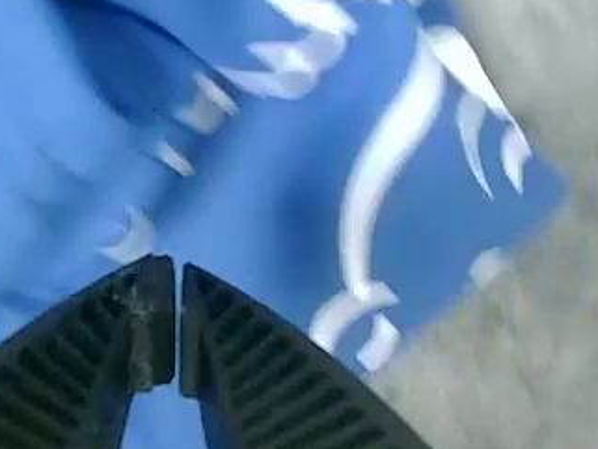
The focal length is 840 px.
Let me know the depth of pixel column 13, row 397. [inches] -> Roughly 3.8 in.
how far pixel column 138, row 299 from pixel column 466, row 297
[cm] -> Roughly 10.8 cm.
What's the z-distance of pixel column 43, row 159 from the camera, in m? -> Roughly 0.170 m.
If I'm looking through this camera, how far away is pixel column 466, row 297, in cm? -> Roughly 20.7 cm.
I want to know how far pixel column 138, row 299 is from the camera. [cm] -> Roughly 11.9 cm.
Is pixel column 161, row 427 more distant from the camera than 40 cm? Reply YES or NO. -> NO.
